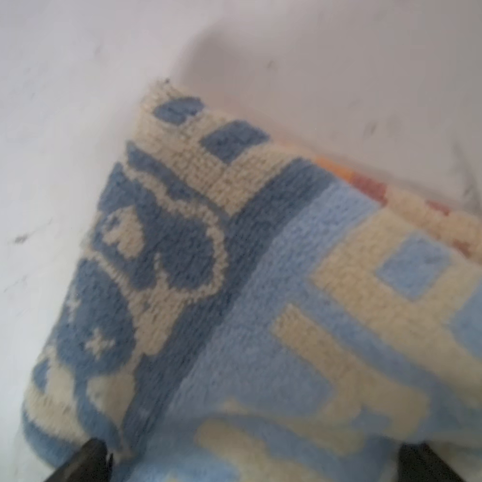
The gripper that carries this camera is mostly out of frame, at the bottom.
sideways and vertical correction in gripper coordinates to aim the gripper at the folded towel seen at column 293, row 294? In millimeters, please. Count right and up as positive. [9, 47]
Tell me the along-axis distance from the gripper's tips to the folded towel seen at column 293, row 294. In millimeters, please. 7
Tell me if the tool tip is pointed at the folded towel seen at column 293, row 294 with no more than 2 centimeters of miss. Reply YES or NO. NO.
